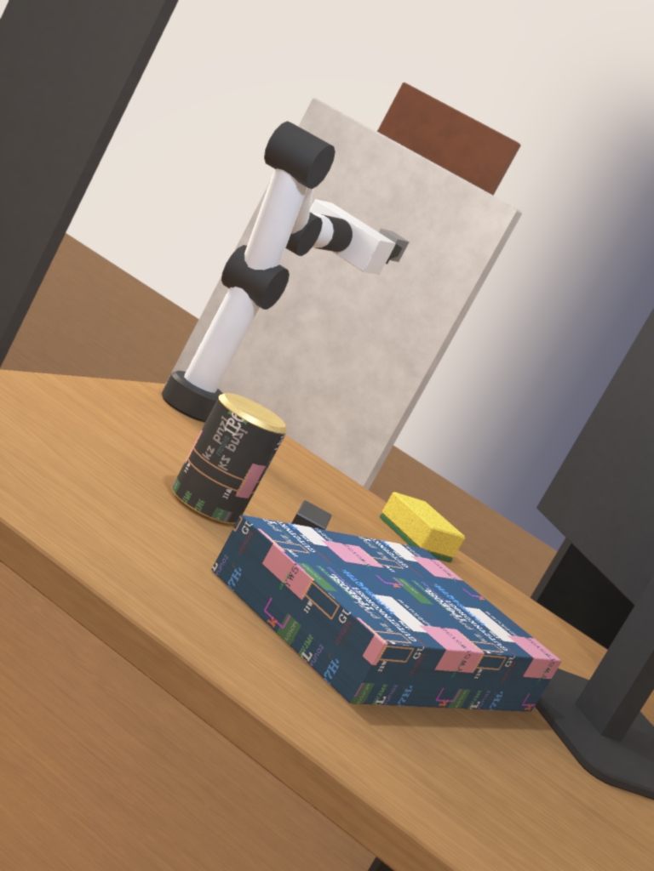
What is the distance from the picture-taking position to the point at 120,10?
338.2 cm

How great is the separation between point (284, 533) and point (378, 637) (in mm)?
167

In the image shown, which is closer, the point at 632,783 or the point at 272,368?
the point at 632,783

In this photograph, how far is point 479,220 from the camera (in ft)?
11.415

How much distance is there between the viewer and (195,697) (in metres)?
1.067

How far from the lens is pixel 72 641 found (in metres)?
2.976

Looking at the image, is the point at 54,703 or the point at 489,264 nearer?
the point at 54,703

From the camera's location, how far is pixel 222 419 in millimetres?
1380

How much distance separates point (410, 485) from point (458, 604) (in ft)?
14.741

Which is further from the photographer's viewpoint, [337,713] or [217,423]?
[217,423]

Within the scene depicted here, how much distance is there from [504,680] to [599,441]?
1.241 feet

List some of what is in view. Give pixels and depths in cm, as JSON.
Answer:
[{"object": "sponge", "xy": [421, 526], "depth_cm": 167.1}]

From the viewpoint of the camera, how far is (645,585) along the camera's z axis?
142.4cm

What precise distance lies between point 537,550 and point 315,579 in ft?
15.680

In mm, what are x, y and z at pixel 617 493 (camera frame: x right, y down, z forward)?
(302, 61, 1514)

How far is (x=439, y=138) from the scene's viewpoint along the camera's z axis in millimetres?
4577

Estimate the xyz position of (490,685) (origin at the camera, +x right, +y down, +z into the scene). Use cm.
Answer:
(14.4, 22.0, 128.1)

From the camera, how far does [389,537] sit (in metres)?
1.668
